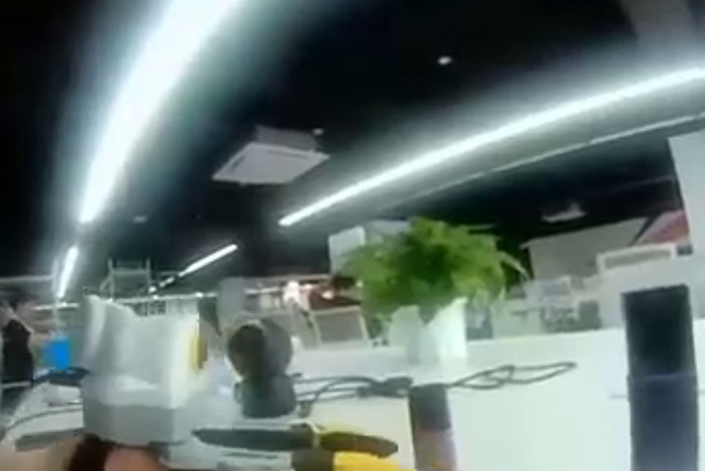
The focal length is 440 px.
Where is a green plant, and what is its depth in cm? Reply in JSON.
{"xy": [432, 264], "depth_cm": 87.7}
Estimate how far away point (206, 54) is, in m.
2.400
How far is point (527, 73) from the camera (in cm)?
316.2
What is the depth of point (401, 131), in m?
3.899
